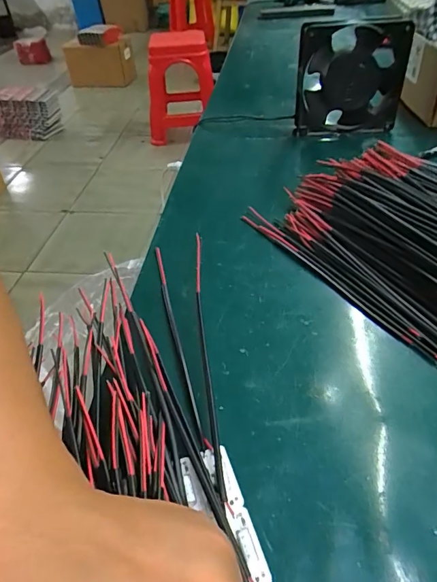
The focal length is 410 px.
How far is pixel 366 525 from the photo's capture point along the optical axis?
0.20 m

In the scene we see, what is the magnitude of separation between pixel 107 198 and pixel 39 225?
0.29 metres

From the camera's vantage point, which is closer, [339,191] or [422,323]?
[422,323]

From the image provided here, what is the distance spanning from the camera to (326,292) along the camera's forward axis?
32.1 centimetres

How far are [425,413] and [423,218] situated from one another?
0.512ft

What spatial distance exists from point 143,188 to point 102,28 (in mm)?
1364

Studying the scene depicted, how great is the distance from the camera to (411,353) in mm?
276

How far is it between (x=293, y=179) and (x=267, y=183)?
0.03 m

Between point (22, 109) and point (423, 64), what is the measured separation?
2.09m

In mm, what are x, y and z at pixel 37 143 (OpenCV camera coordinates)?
(-927, -756, 2092)

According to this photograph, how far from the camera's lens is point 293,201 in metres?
0.39

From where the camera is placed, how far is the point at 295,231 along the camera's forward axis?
0.37 meters

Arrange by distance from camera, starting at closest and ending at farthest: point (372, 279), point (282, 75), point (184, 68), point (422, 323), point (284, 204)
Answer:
point (422, 323)
point (372, 279)
point (284, 204)
point (282, 75)
point (184, 68)

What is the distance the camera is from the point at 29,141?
2.10 metres

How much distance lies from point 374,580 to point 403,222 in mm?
240

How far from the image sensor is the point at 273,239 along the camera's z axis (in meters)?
0.37

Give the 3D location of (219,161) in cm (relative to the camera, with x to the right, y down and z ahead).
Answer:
(0.1, -15.3, 48.2)

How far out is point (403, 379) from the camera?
0.859 ft

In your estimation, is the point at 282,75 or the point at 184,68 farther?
the point at 184,68

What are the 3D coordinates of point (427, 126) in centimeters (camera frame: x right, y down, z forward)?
(26.3, -20.8, 51.6)

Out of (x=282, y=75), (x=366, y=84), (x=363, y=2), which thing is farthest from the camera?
(x=363, y=2)

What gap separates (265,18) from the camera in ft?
3.30

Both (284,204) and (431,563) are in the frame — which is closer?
(431,563)
